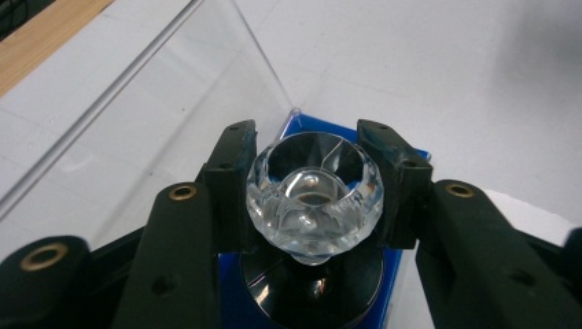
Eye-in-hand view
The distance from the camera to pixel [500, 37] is 231 mm.
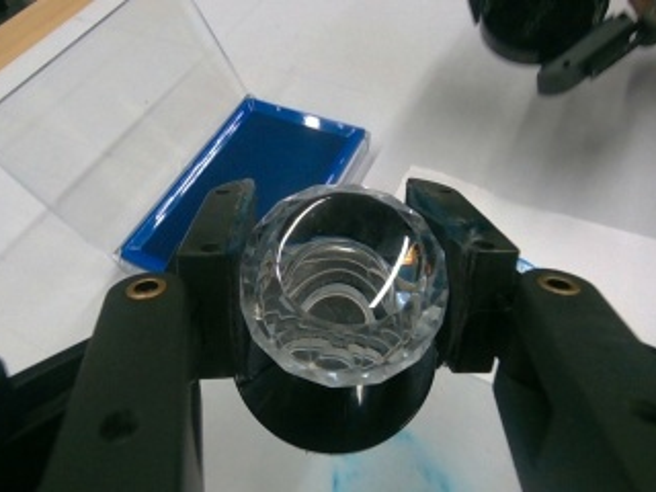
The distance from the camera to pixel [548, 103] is 294 mm.
